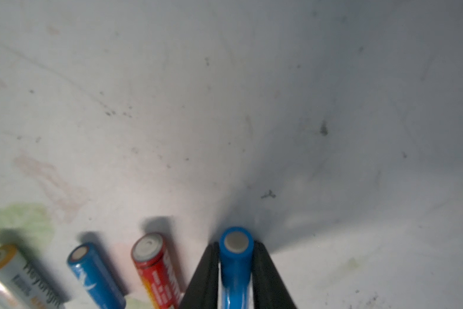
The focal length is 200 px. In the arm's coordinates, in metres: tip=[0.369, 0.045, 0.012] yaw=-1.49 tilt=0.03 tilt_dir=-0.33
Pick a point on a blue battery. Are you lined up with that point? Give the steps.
Blue battery: pixel (235, 264)
Going straight down, the gripper lands at: (230, 250)
Offset right in the picture ≈ 0.002 m
Offset up in the picture ≈ 0.010 m (measured in the arm's xy plane; from this camera angle, the point appears below the landing spot)
Picture right, in the arm's axes = (cos(yaw), sin(yaw)) = (cos(-1.49), sin(-1.49)) = (0.081, -0.997)
Picture up, in the arm's axes = (-sin(yaw), cos(yaw)) = (0.997, 0.081)
Move = offset right × picture right + offset up × picture up = 0.002 × (0.081, -0.997) + 0.010 × (0.997, 0.081) = (0.010, -0.001) m
New position = tip + move = (0.369, 0.045) + (0.010, -0.001) = (0.379, 0.044) m
Length of the move = √(0.010² + (-0.001)²) = 0.010 m
Lined up (within 0.02 m)? 0.010 < 0.02, so yes
